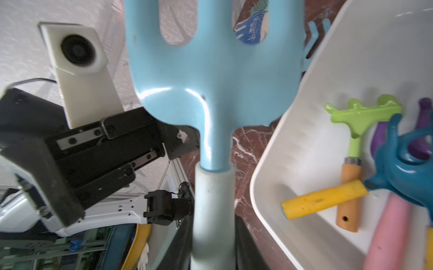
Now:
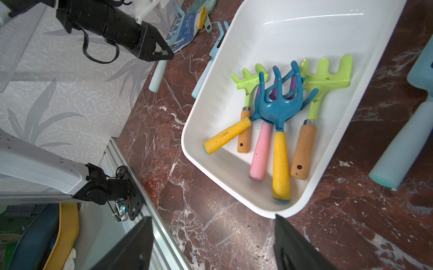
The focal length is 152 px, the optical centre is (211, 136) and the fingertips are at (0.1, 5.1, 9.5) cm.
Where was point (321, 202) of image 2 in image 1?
out of view
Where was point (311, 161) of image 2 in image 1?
out of view
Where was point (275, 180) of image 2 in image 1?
out of view
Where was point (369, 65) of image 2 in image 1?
out of view
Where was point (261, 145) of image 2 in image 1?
[389, 235]
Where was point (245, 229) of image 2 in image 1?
out of view
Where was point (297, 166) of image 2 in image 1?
out of view
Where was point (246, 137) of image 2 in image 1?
[355, 208]
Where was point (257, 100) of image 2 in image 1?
[380, 154]
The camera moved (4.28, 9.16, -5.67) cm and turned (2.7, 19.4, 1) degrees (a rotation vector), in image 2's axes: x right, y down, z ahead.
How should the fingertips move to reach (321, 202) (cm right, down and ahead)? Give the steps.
In image 1: out of view, so can't triangulate
Depth ≈ 22.3 cm
Right of the camera ≈ 16.2 cm
Down from the camera ≈ 9.1 cm
From the fingertips = (right, down, depth) - fingertips = (16.2, 9.1, 22.3) - (0.1, 5.1, 9.5) = (16.1, 4.0, 12.8) cm
Between the fingers? no
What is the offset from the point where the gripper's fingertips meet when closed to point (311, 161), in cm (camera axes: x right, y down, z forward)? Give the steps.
In image 1: out of view, so can't triangulate
Depth ≈ 23.2 cm
Right of the camera = (x - centre x) × depth / focal length = (311 - 211) × 23.2 / 152 = 15.3 cm
Down from the camera = (y - centre y) × depth / focal length = (161 - 136) × 23.2 / 152 = 3.8 cm
From the fingertips = (right, down, depth) - fingertips = (15.3, 3.8, 23.2) - (0.1, 5.1, 9.5) = (15.2, -1.3, 13.7) cm
Between the fingers? no
